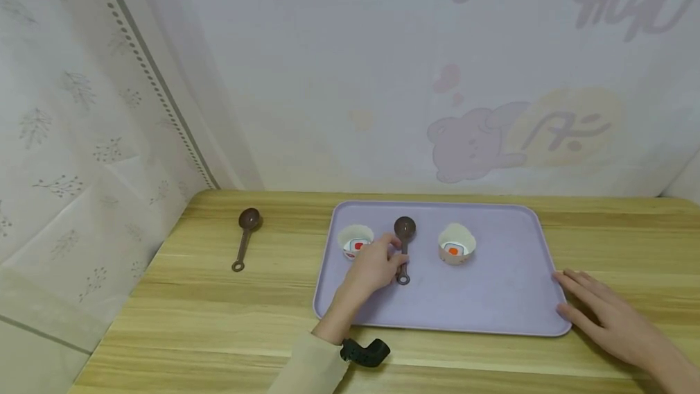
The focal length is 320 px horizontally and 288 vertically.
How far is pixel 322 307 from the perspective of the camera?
1.593 feet

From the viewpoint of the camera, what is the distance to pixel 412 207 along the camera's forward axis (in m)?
0.616

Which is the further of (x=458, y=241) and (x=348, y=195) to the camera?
(x=348, y=195)

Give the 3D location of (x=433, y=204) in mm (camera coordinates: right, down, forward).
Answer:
(162, 17, 618)

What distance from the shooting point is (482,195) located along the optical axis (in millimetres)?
610

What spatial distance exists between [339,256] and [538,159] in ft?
1.315

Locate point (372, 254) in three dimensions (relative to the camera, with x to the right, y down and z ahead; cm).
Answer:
(3.2, 9.2, 45.9)

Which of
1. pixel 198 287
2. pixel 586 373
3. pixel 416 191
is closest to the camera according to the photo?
pixel 586 373

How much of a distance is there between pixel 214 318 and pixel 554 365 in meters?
0.492

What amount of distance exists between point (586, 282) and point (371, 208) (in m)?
0.376

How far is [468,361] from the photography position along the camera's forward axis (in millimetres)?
414

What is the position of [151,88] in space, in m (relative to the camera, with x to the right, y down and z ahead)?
(-0.297, -0.180, 0.518)

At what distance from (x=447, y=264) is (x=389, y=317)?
139 mm

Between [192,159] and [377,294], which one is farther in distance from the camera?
[192,159]

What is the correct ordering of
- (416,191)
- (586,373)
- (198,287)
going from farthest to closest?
(416,191), (198,287), (586,373)

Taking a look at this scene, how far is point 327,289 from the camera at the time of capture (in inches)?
20.06

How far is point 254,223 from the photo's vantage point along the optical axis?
0.624 metres

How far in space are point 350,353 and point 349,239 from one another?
0.699ft

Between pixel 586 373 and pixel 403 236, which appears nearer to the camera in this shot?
pixel 586 373

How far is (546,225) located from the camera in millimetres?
570

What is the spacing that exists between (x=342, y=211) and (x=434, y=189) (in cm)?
18.2

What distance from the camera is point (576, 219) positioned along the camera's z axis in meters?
0.570

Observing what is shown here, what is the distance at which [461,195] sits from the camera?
609mm
